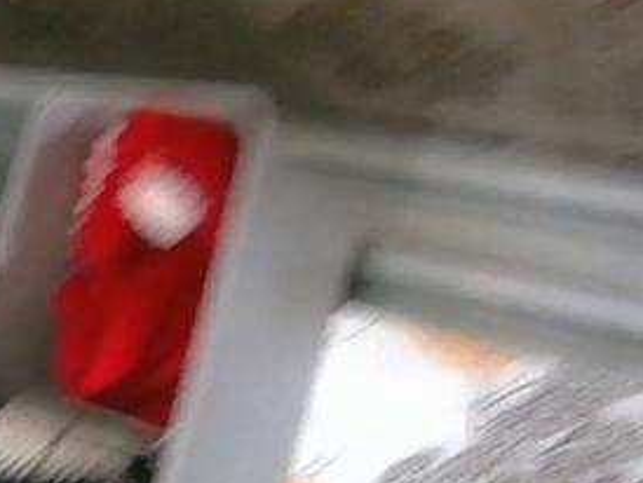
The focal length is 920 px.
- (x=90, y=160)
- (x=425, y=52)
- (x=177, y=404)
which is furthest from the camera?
(x=425, y=52)

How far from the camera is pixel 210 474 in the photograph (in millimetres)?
206

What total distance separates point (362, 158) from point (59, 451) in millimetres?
149

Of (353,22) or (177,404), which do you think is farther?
(353,22)

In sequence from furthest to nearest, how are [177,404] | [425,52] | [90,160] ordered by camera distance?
[425,52] > [90,160] > [177,404]

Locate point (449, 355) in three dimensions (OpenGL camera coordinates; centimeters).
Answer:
(3.4, -3.1, -25.5)

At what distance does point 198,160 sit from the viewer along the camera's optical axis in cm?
20.2

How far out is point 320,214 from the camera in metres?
0.242

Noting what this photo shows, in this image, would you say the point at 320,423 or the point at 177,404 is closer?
the point at 177,404

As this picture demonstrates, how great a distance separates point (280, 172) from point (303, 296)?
42mm

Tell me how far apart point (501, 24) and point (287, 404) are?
107 millimetres

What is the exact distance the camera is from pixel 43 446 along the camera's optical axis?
0.627ft

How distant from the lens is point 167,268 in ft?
0.674

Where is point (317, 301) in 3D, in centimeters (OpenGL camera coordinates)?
(-0.1, -1.6, -25.2)

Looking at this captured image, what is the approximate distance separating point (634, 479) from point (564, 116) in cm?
10.0

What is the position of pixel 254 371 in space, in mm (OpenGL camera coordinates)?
(-16, -31, -221)

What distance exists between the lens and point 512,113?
0.279m

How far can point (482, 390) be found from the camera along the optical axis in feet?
0.819

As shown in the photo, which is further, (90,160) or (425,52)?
(425,52)

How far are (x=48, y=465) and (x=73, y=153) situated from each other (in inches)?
3.31

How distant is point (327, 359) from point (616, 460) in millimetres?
79

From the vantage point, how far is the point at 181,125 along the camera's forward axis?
205 millimetres

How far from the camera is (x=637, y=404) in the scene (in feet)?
0.778
